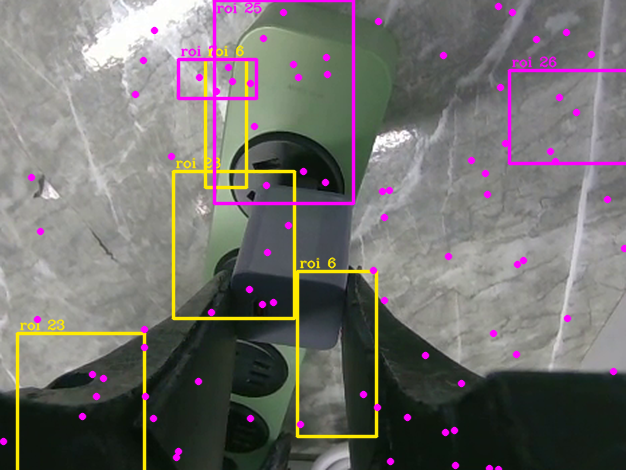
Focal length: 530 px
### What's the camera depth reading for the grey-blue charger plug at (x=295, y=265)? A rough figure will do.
0.13 m.

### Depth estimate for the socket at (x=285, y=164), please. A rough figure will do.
0.16 m.

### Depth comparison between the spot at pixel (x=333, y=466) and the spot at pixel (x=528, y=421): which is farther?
The spot at pixel (x=333, y=466).

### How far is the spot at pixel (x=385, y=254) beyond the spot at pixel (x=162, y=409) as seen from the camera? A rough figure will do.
0.15 m.

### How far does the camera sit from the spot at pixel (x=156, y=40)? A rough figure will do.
0.18 m.

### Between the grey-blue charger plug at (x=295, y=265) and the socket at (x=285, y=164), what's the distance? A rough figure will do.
0.04 m.

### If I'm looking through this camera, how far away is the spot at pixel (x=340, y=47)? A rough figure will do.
0.14 m.

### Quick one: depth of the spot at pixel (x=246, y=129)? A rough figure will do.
0.15 m.

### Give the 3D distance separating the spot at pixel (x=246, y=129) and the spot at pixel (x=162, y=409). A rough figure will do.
0.11 m.

